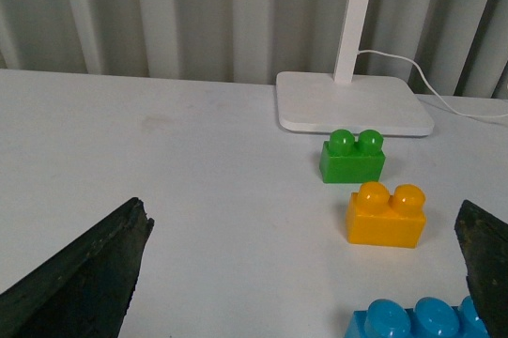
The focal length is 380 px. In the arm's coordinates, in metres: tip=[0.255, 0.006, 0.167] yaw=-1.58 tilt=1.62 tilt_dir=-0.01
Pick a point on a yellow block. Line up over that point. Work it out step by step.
Yellow block: at (385, 214)
Going straight down, the gripper lands: below the picture
Offset right in the picture ≈ 0.102 m
Offset up in the picture ≈ 0.182 m
Picture right, in the arm's axes = (cos(yaw), sin(yaw)) = (cos(-1.58), sin(-1.58)) = (-0.009, -1.000)
Picture up, in the arm's axes = (-sin(yaw), cos(yaw)) = (1.000, -0.009)
Move = offset right * picture right + offset up * picture up = 0.102 * (-0.009, -1.000) + 0.182 * (1.000, -0.009) = (0.181, -0.104) m
Target = tip + move = (0.255, 0.006) + (0.181, -0.104) = (0.436, -0.098) m
Distance to move = sqrt(0.181^2 + (-0.104)^2) = 0.209 m
Lined up before the move (within 0.02 m)? 0.209 >= 0.02, so no
